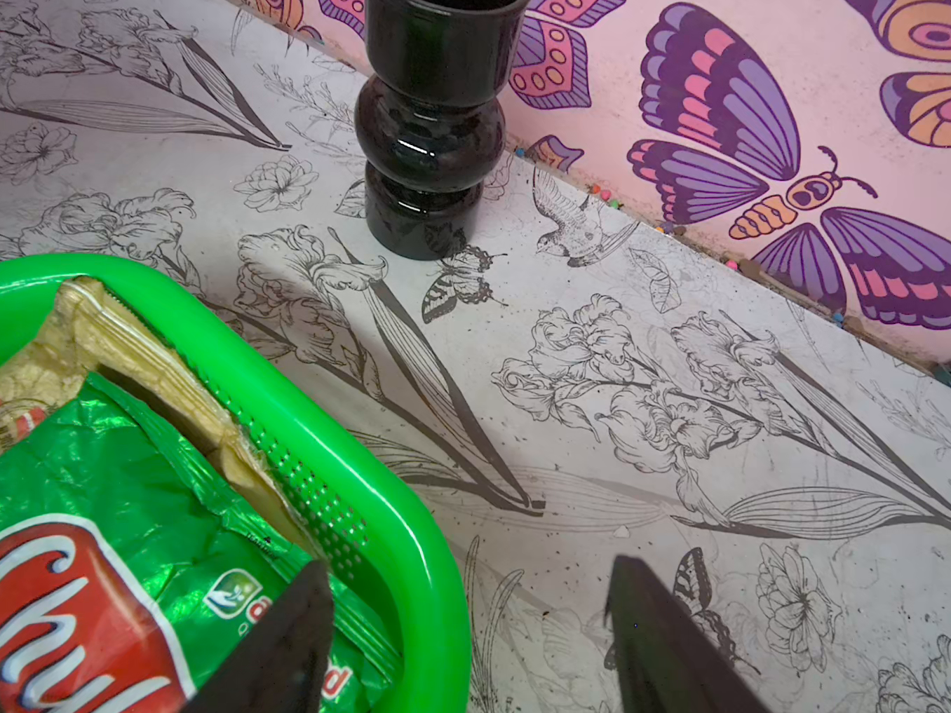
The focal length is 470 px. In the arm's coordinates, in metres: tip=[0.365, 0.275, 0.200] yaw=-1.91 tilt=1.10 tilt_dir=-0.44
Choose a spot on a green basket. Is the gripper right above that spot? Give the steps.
Green basket: at (400, 564)
Spot straight below the gripper: (427, 631)
Gap right in the picture: about -0.011 m
Gap up in the picture: about 0.020 m
Picture right, in the arm's axes = (cos(yaw), sin(yaw)) = (cos(-1.91), sin(-1.91)) = (-0.333, -0.943)
Picture up, in the arm's axes = (-sin(yaw), cos(yaw)) = (0.943, -0.333)
Move = gap right * picture right + gap up * picture up = -0.011 * (-0.333, -0.943) + 0.020 * (0.943, -0.333) = (0.023, 0.004) m
Goal = tip + move = (0.365, 0.275) + (0.023, 0.004) = (0.388, 0.279) m
Length of the move = sqrt(0.023^2 + 0.004^2) = 0.023 m
Lined up (within 0.02 m)? 0.023 >= 0.02, so no
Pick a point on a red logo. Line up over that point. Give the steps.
Red logo: at (41, 611)
Spot straight below the gripper: (427, 631)
Gap right in the picture: about -0.130 m
Gap up in the picture: about 0.003 m
Picture right, in the arm's axes = (cos(yaw), sin(yaw)) = (cos(-1.91), sin(-1.91)) = (-0.333, -0.943)
Picture up, in the arm's axes = (-sin(yaw), cos(yaw)) = (0.943, -0.333)
Move = gap right * picture right + gap up * picture up = -0.130 * (-0.333, -0.943) + 0.003 * (0.943, -0.333) = (0.046, 0.122) m
Goal = tip + move = (0.365, 0.275) + (0.046, 0.122) = (0.411, 0.397) m
Length of the move = sqrt(0.046^2 + 0.122^2) = 0.130 m
Lined up to begin with (within 0.02 m)? 0.130 >= 0.02, so no
